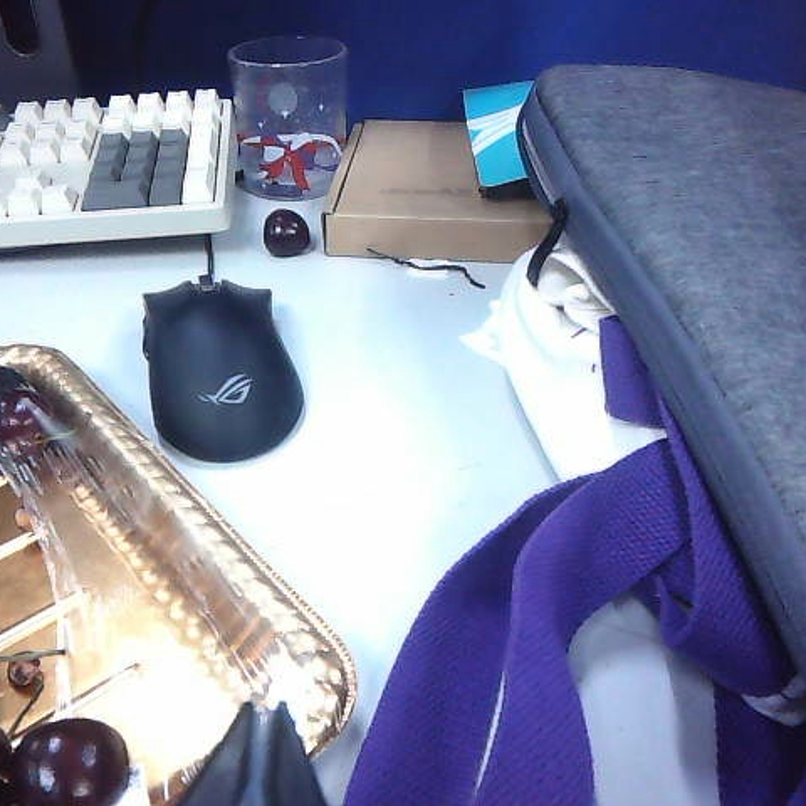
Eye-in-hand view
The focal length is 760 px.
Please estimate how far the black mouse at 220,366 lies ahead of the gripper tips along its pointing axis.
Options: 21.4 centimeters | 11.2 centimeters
21.4 centimeters
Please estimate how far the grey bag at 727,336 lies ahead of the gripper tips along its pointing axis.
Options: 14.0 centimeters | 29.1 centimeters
14.0 centimeters
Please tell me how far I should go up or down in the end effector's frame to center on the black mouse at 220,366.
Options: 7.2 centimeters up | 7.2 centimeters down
7.2 centimeters down
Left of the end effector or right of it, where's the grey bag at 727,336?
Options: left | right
right
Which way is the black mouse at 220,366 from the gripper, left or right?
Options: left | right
left
